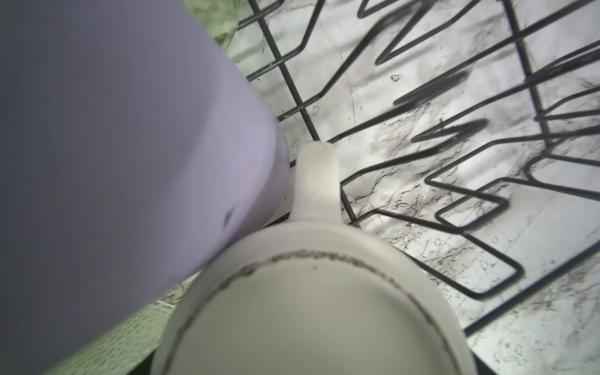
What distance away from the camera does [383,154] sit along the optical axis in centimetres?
15.9

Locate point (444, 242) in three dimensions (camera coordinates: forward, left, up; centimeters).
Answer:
(17.5, -11.3, -3.9)

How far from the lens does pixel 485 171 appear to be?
170 mm

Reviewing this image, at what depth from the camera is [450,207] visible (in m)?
0.171

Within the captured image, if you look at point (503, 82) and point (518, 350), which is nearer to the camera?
point (503, 82)

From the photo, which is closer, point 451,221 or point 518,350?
point 451,221

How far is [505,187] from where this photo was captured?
6.87 inches

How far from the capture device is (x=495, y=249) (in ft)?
0.593

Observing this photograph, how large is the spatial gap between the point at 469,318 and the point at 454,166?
0.427 ft

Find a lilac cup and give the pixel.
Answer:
(113, 146)

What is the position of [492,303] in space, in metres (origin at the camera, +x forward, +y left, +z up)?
(0.189, -0.165, -0.094)

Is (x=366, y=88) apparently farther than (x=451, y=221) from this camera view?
No

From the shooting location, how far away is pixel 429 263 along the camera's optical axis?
176mm

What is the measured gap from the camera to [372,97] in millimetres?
152

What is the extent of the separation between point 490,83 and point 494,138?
4.0 cm

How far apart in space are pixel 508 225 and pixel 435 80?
5.21 inches

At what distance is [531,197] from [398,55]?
0.160 m

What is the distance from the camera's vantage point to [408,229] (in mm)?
170
